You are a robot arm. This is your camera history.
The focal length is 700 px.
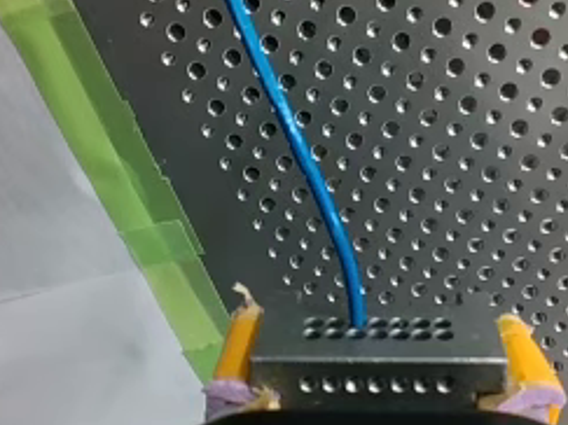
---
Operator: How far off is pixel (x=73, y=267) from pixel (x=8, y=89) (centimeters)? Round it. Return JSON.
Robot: {"answer_cm": 11}
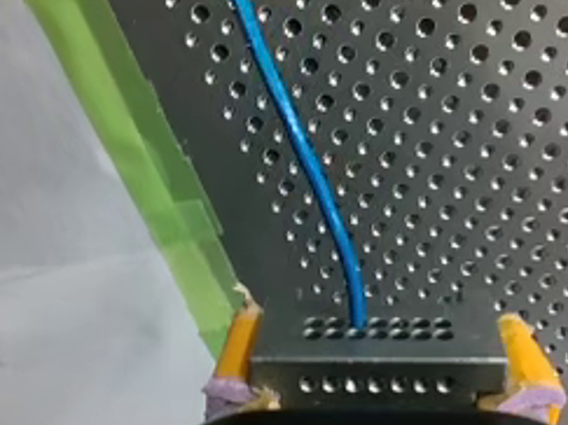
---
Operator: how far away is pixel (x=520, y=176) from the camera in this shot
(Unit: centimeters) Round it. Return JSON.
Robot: {"answer_cm": 35}
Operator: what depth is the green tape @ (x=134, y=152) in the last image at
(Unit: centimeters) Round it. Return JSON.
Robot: {"answer_cm": 40}
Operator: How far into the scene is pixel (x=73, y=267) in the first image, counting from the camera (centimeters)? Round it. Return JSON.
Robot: {"answer_cm": 44}
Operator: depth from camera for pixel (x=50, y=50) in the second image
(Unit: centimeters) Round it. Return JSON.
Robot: {"answer_cm": 38}
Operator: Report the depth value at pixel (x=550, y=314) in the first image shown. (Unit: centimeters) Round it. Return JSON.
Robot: {"answer_cm": 39}
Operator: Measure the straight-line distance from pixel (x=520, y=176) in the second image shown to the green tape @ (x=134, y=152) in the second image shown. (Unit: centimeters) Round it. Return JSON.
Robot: {"answer_cm": 21}
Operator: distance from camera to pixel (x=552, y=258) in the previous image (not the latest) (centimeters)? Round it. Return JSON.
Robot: {"answer_cm": 37}
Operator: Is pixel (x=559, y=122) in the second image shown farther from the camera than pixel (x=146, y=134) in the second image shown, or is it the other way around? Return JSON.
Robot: {"answer": "pixel (x=146, y=134) in the second image shown"}
